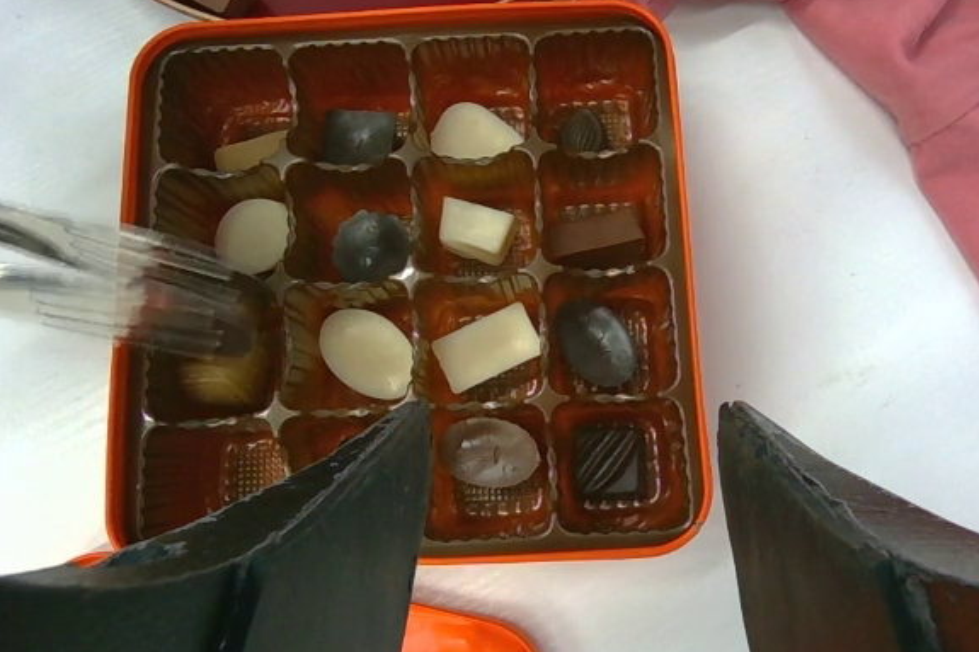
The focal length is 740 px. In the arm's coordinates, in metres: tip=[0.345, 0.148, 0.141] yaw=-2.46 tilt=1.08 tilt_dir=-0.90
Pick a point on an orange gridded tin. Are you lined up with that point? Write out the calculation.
Orange gridded tin: pixel (235, 79)
Spot straight below the gripper: (565, 441)
Offset right in the picture ≈ -0.121 m
Offset up in the picture ≈ 0.128 m
Picture right, in the arm's axes = (cos(yaw), sin(yaw)) = (cos(-2.46), sin(-2.46)) = (-0.777, -0.630)
Picture up, in the arm's axes = (-sin(yaw), cos(yaw)) = (0.630, -0.777)
Move = offset right * picture right + offset up * picture up = -0.121 * (-0.777, -0.630) + 0.128 * (0.630, -0.777) = (0.175, -0.023) m
New position = tip + move = (0.345, 0.148) + (0.175, -0.023) = (0.520, 0.125) m
Distance to move = sqrt(0.175^2 + (-0.023)^2) = 0.177 m
Lined up (within 0.02 m)? 0.177 >= 0.02, so no
